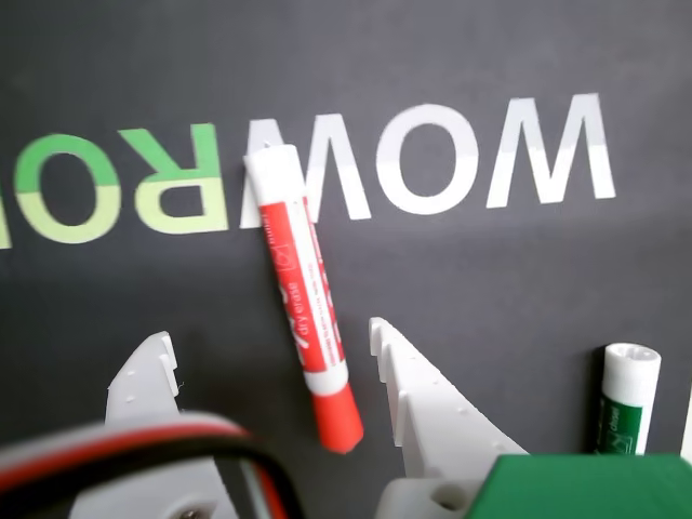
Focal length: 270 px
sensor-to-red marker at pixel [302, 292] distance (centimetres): 10.2
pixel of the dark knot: not in view
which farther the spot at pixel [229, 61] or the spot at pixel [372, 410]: spot at pixel [372, 410]
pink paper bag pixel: not in frame
